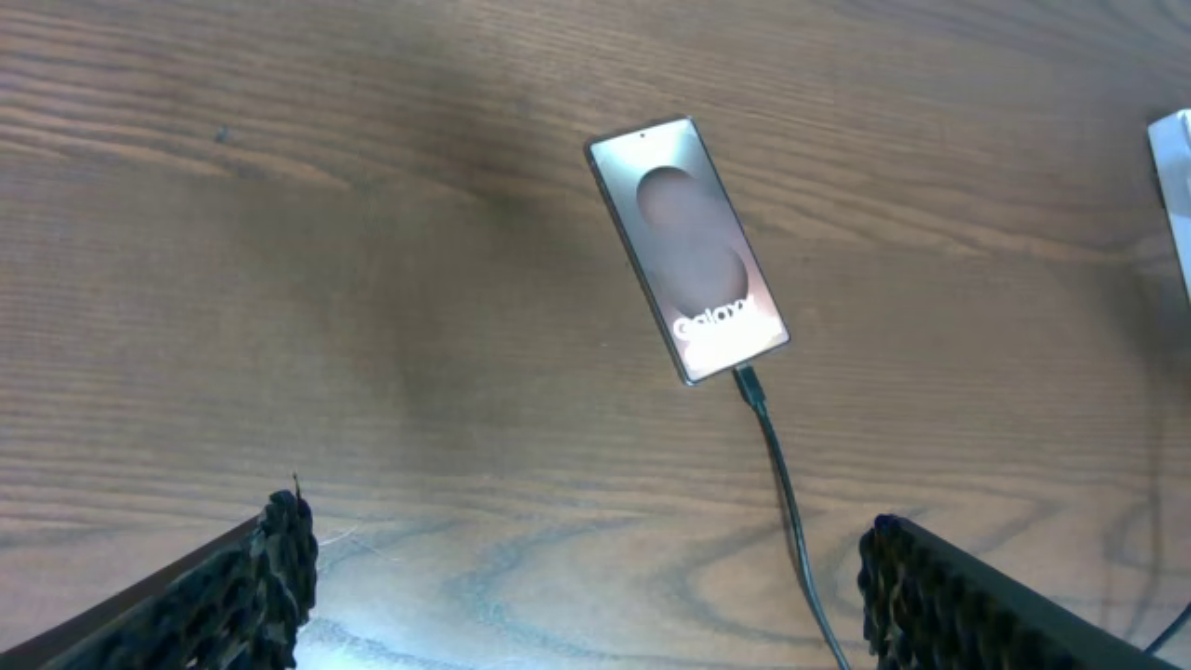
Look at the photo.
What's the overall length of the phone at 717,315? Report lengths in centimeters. 16.1 centimeters
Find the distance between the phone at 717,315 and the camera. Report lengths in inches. 14.6 inches
